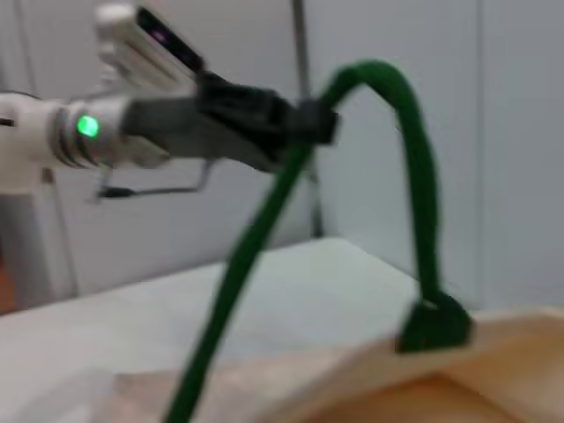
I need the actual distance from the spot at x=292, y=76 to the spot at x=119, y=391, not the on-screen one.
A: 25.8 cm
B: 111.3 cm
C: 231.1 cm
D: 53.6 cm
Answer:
D
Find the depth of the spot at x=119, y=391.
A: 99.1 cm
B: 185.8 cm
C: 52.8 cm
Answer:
C
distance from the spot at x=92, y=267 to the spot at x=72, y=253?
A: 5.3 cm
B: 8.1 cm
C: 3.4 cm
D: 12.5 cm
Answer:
C
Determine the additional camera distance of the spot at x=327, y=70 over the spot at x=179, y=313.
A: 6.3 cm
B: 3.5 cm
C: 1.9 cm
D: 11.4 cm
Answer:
D
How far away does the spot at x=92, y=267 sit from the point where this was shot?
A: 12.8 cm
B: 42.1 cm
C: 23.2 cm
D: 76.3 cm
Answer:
D
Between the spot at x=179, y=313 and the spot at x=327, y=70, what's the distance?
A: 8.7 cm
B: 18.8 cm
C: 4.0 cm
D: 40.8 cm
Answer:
D
